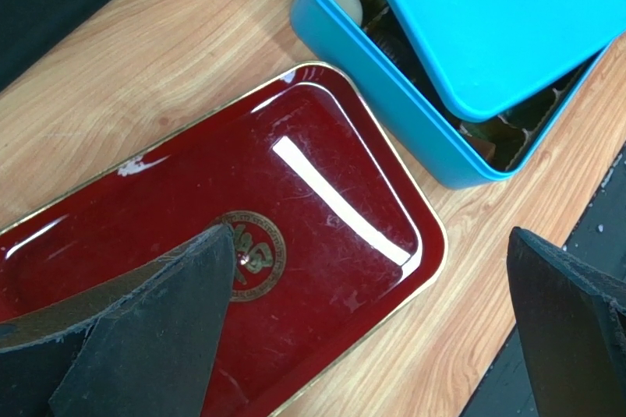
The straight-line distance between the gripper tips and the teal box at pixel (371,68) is 187 millimetres.
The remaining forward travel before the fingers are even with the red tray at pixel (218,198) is 108 millimetres.
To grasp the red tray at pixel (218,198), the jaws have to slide left.
